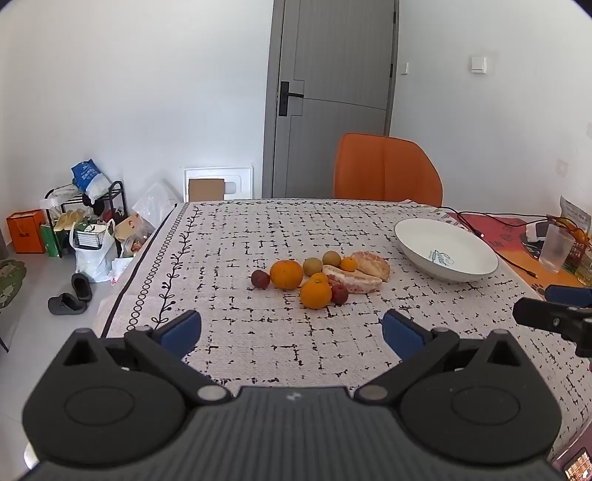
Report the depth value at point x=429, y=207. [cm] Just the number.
70.2
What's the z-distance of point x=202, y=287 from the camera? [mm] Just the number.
344
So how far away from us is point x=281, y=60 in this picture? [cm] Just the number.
145.6
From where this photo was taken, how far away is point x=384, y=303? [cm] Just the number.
34.3
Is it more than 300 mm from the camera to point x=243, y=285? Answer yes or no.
Yes
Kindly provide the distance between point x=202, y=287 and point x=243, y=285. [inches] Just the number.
2.1
